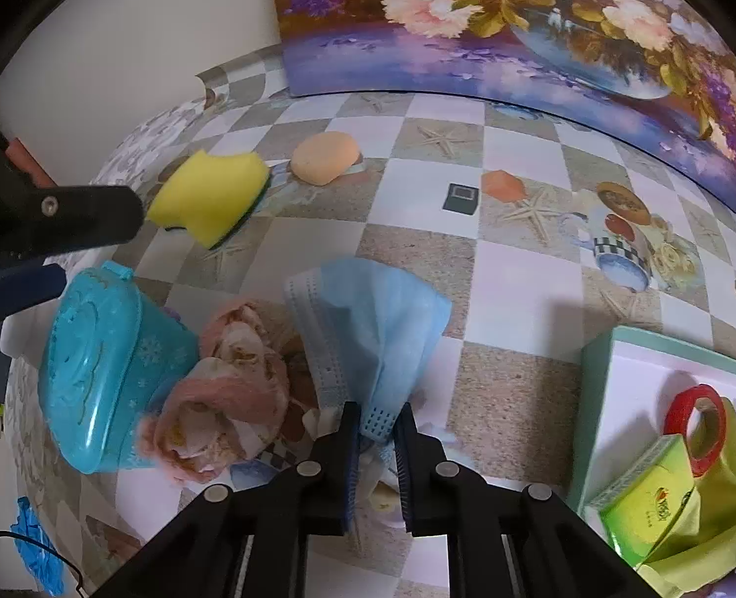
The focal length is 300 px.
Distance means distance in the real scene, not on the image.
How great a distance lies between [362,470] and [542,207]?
0.599 ft

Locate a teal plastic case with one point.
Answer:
[97,373]

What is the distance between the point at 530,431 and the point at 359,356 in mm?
87

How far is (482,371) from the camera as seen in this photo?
0.132m

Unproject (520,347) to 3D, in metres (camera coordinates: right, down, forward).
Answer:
(0.075, 0.022, 0.133)

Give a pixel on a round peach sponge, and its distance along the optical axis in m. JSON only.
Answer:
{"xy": [324, 159], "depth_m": 0.197}

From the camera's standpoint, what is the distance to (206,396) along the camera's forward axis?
97mm

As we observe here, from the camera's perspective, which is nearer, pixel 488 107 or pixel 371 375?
pixel 371 375

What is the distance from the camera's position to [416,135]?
0.694 feet

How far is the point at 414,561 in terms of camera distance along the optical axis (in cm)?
9.8

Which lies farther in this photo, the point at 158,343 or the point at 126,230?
the point at 158,343

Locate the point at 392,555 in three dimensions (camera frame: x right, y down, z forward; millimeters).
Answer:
(11, 117, 101)

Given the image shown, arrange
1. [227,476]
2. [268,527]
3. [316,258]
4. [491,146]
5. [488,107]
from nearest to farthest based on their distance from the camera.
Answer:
1. [268,527]
2. [227,476]
3. [316,258]
4. [491,146]
5. [488,107]

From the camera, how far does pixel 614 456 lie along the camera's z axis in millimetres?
97

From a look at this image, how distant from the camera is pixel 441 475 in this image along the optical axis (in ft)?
0.231

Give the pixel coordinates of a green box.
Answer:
(644, 506)

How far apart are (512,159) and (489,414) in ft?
0.575

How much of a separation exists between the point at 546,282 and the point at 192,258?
234mm

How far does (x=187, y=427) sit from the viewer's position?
3.74 inches

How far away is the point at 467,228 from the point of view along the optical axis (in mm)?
167
